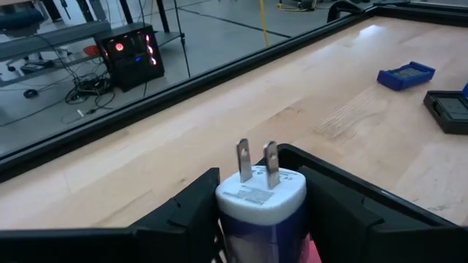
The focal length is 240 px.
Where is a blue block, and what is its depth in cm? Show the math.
Pixel: (398, 79)
Endpoints: (381, 83), (432, 68)
Size in pixels = √((432 − 381)² + (83 − 68)²) = 53 px
Actual size ≈ 6.7 cm
Depth = focal length × actual size ÷ size in pixels = 240 × 6.7 ÷ 53 = 30.3 cm
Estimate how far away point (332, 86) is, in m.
0.332
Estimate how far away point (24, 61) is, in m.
2.356
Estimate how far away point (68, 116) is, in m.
1.912
